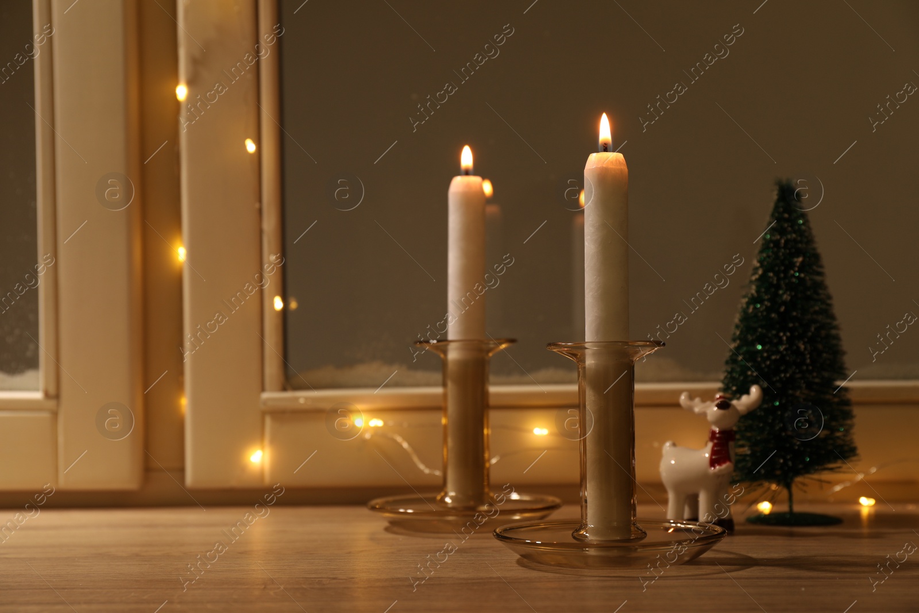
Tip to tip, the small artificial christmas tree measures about 0.213 m.
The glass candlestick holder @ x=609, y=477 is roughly 0.115 m across.
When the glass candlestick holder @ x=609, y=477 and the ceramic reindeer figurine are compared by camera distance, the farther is the ceramic reindeer figurine.
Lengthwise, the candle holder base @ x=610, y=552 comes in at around 0.113 m.
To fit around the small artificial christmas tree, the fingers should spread 0.075 m.
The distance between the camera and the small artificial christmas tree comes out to 0.722 m.
